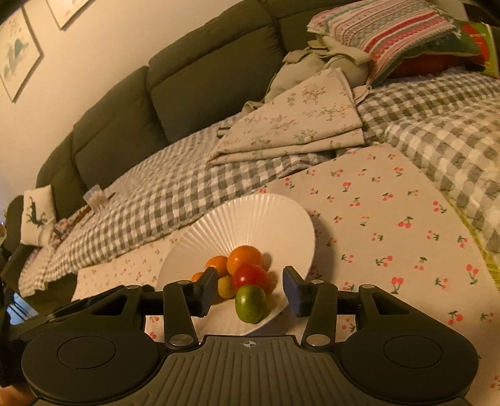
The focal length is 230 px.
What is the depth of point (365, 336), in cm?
5.5
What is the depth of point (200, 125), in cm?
84.2
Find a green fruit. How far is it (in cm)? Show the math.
Location: (250, 296)
Endpoints: (235, 304), (266, 304)
Apparent size = 266 - 235 = 31 px
Actual size ≈ 2.7 cm
Distance = focal length · actual size / apparent size = 230 · 2.7 / 31 = 20.0 cm
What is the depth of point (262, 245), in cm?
30.1
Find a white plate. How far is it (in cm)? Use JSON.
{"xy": [273, 223], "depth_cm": 29.9}
